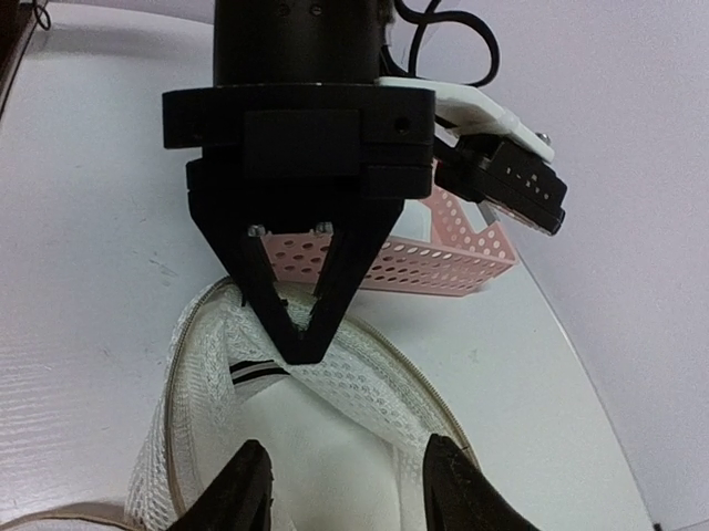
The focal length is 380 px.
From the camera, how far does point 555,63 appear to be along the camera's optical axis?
55.8cm

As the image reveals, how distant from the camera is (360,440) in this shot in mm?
258

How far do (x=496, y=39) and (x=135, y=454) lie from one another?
846mm

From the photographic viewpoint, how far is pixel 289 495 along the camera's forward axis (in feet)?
0.68

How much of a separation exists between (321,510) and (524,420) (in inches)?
10.56

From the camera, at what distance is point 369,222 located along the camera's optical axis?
119 mm

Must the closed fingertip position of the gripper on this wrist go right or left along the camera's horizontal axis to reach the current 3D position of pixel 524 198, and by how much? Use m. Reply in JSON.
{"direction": "right", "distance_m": 0.065}

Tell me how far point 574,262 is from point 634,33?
1.408ft

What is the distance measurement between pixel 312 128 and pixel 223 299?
8.0cm

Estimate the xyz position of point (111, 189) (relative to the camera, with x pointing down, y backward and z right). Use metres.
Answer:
(-0.062, -0.264, -0.191)

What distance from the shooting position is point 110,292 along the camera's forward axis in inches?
8.70

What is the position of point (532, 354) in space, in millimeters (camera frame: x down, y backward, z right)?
(117, -454, 245)

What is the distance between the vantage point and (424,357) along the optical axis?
0.35m

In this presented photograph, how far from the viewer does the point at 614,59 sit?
47.4 centimetres

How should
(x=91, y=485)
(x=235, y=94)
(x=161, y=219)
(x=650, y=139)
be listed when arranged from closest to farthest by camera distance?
1. (x=235, y=94)
2. (x=91, y=485)
3. (x=161, y=219)
4. (x=650, y=139)

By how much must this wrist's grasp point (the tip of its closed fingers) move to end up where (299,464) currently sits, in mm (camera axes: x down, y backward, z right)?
(78, -130, -31)

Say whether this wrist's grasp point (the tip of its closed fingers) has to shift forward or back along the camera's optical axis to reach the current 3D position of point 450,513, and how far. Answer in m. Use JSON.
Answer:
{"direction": "back", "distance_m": 0.022}

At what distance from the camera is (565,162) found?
1.884ft

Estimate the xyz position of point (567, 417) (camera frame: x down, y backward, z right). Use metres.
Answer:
(0.202, -0.422, 0.294)

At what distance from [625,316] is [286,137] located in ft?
2.13

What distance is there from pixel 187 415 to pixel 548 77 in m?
0.74

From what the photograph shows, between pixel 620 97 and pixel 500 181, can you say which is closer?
pixel 500 181

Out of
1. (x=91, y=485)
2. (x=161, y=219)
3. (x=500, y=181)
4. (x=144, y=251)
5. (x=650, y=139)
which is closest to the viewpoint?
(x=500, y=181)

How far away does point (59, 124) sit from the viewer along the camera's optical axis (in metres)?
0.26

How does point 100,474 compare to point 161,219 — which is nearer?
point 100,474

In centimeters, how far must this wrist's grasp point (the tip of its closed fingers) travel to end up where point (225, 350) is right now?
7.0

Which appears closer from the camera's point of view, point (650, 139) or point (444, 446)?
point (444, 446)
